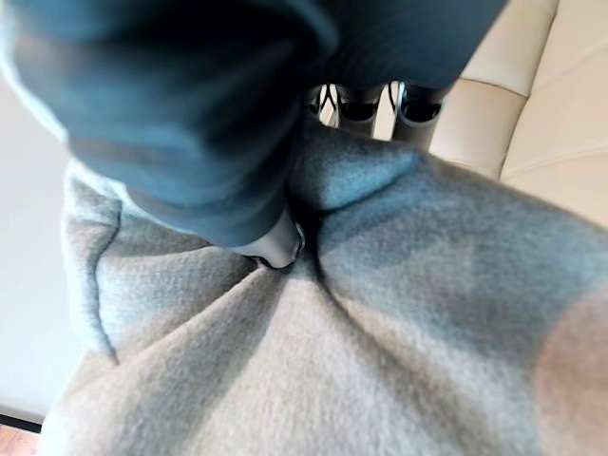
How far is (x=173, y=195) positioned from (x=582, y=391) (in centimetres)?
9.4

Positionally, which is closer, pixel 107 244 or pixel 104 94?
pixel 104 94

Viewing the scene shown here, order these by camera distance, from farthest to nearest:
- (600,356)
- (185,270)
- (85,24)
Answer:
(185,270) → (600,356) → (85,24)

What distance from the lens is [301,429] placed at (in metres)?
0.07

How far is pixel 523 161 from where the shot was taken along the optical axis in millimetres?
586

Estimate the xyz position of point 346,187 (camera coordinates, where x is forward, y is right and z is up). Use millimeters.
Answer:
(88, 17, 16)

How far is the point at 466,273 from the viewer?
0.08 metres

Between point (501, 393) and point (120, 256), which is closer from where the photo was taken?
point (501, 393)

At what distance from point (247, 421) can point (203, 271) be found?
0.04 meters

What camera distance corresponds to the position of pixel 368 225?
8.8 cm

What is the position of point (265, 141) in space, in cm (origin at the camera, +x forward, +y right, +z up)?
(6.4, -0.5, 2.2)

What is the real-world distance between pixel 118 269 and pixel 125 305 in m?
0.01

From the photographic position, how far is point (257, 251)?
0.09 m

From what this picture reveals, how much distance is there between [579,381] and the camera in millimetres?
63

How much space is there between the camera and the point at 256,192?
70mm

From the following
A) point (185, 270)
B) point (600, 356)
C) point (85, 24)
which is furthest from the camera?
point (185, 270)

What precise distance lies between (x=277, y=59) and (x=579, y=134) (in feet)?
2.16

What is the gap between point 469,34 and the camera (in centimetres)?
6.6

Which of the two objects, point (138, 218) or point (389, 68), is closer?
point (389, 68)

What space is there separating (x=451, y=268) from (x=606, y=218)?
510 mm

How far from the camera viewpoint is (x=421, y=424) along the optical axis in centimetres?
6.4

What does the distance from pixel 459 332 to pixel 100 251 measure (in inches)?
4.06

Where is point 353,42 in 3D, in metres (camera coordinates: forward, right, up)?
(0.065, 0.014, 0.043)
